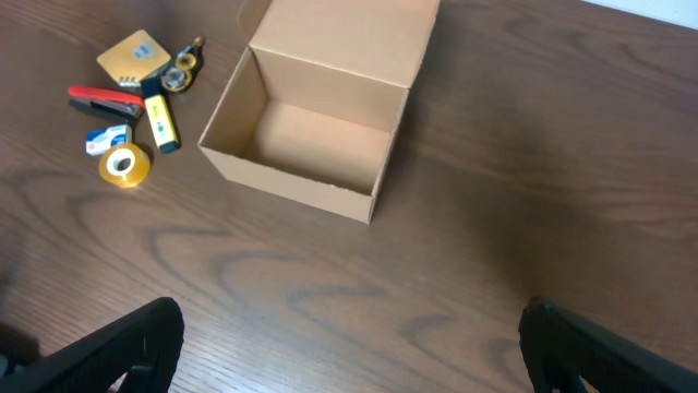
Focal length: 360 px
Is the tape roll near (124,163) small enough across to fit a 0.029 m opening? (yes/no)
Answer: no
How long would a straight line from the small tan cardboard box near (297,141) to the tape roll near (124,163) be, in metres? Digits only.
Answer: 0.228
Give the depth of the tape roll near (124,163) relative to the camera. Answer in metres. Digits only.
Answer: 0.463
